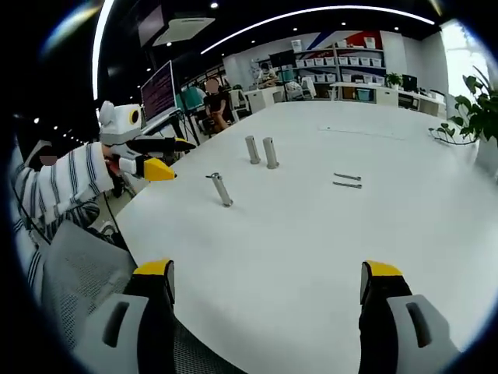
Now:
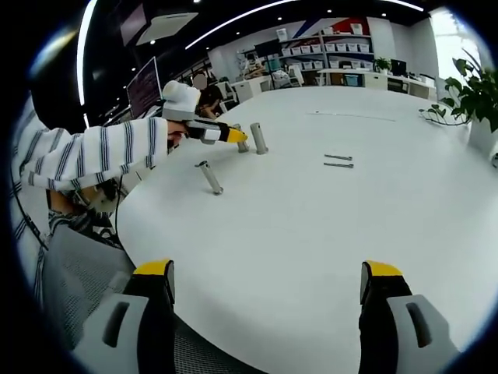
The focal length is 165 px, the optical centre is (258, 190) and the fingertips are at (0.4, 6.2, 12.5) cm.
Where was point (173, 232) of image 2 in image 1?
[179, 240]
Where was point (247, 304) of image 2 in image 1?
[247, 313]
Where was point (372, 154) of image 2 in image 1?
[380, 173]
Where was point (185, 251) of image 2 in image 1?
[189, 259]
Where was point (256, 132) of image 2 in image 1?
[268, 146]
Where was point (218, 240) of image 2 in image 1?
[224, 251]
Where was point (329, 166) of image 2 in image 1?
[337, 185]
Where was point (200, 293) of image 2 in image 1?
[200, 299]
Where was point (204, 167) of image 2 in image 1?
[215, 179]
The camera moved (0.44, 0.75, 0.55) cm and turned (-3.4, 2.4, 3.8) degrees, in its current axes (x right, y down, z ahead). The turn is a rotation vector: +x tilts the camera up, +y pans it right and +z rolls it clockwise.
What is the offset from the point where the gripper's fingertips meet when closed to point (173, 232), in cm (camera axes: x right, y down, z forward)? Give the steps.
Match in image 1: (179, 240)
Lens distortion: too large to triangulate
Depth by eye ≈ 23.5 cm
Right of the camera ≈ -13.7 cm
Down from the camera ≈ 6.7 cm
Offset = (right, down, depth) - fingertips = (-13.7, 6.7, 23.5) - (0.4, 6.2, 12.5) = (-14.1, 0.5, 11.0) cm
Between the fingers? no
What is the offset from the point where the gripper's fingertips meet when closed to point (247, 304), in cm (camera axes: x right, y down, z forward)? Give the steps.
Match in image 1: (247, 313)
Lens distortion: too large to triangulate
Depth by eye ≈ 13.5 cm
Right of the camera ≈ -1.1 cm
Down from the camera ≈ 11.2 cm
Offset = (right, down, depth) - fingertips = (-1.1, 11.2, 13.5) - (0.4, 6.2, 12.5) = (-1.5, 5.0, 1.0) cm
Between the fingers? no
